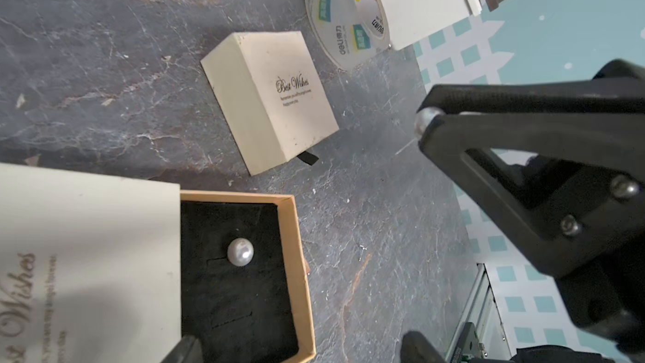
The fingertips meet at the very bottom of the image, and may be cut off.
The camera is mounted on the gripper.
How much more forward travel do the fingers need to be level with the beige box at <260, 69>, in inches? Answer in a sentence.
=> The along-axis distance from the fingertips to the beige box at <260, 69> works out to 5.5 in.
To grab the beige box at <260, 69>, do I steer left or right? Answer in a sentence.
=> To center on the beige box at <260, 69>, the arm must translate left.
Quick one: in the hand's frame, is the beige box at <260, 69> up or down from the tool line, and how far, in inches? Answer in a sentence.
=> For the arm to point straight at the beige box at <260, 69>, its up/down shift in the gripper's frame is 2.3 in up.
